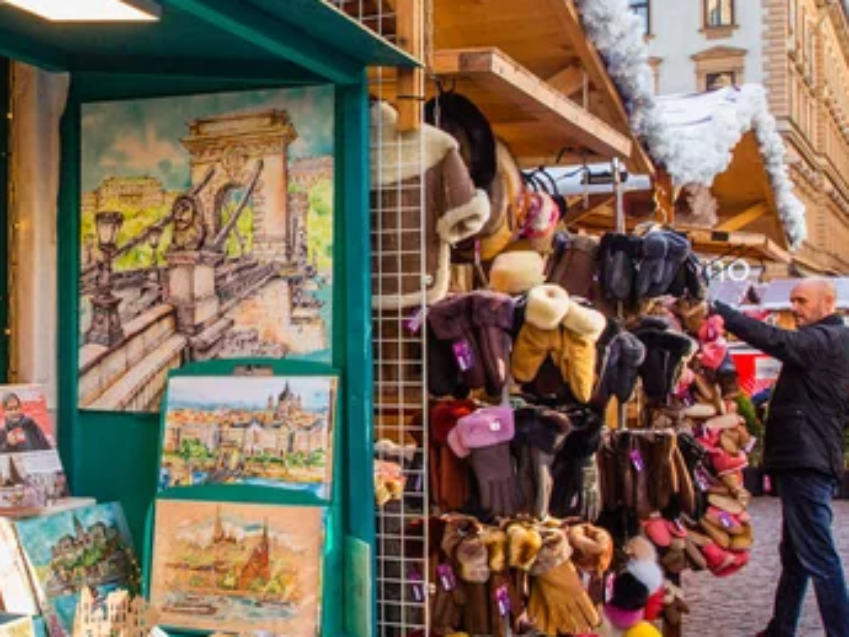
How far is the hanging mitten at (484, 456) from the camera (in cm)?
387.5
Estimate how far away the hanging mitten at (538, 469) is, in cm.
398.8
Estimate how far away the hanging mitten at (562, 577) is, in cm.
378.9
